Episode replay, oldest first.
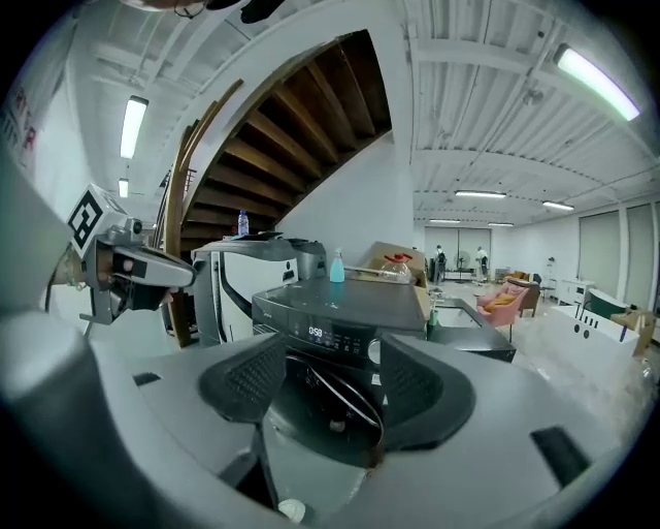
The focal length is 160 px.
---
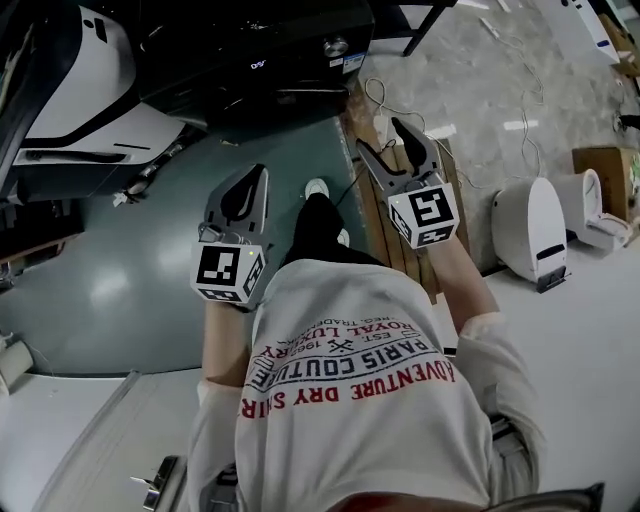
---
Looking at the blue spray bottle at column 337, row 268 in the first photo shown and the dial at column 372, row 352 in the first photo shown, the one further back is the blue spray bottle.
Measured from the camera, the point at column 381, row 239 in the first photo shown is 1809 millimeters away.
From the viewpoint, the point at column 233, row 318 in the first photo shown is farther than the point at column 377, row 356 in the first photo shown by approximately 439 millimeters.
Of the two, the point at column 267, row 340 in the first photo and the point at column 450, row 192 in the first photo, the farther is the point at column 450, row 192 in the first photo.
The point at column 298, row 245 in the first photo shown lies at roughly 1472 millimeters from the camera.
